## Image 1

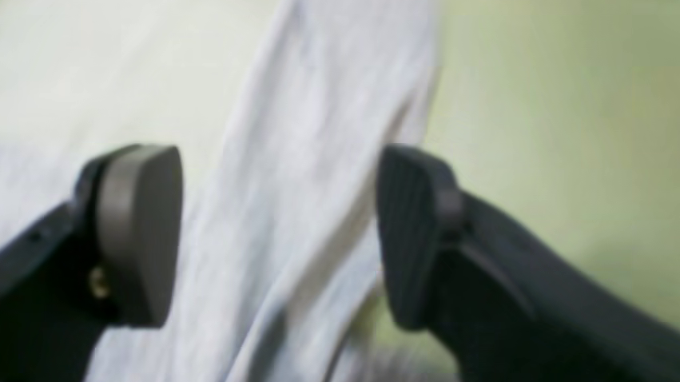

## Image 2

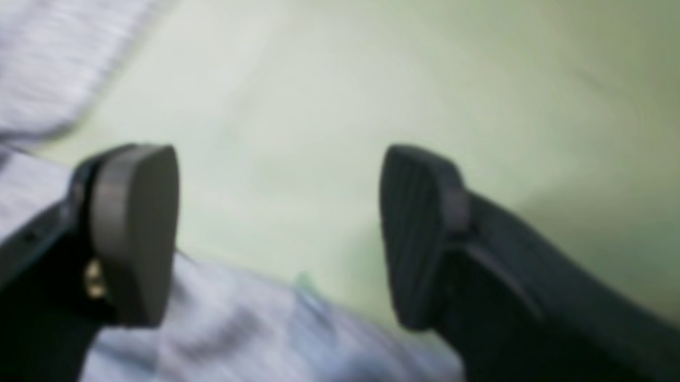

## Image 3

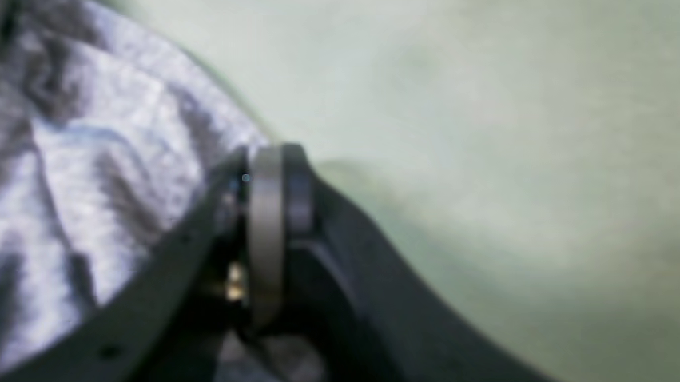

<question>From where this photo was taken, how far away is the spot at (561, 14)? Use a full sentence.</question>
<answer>The z-distance from the camera to the spot at (561, 14) is 129 millimeters.</answer>
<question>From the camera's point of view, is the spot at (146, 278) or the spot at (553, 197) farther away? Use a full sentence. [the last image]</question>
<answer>Of the spot at (553, 197) and the spot at (146, 278), the more distant from the viewpoint is the spot at (553, 197).</answer>
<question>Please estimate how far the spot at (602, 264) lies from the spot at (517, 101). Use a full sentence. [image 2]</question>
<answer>The real-world distance between the spot at (602, 264) and the spot at (517, 101) is approximately 73 millimeters.</answer>
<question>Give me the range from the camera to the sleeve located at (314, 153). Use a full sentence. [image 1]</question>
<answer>The range from the camera to the sleeve located at (314, 153) is 238 millimeters.</answer>
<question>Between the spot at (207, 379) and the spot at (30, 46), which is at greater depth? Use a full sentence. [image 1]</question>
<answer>Checking the spot at (207, 379) against the spot at (30, 46), the farther from the camera turns out to be the spot at (30, 46).</answer>
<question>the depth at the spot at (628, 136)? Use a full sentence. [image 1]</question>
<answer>From where the picture was taken, the spot at (628, 136) is about 226 millimeters away.</answer>
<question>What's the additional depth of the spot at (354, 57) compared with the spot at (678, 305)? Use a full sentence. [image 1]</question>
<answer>The spot at (354, 57) is more remote from the camera than the spot at (678, 305) by 68 millimeters.</answer>
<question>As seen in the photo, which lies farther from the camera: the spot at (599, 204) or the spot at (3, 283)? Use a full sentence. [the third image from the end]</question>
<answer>Of the spot at (599, 204) and the spot at (3, 283), the more remote from the camera is the spot at (599, 204).</answer>
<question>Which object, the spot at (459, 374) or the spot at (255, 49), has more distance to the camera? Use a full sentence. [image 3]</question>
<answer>Of the two, the spot at (459, 374) and the spot at (255, 49), the farther is the spot at (255, 49).</answer>
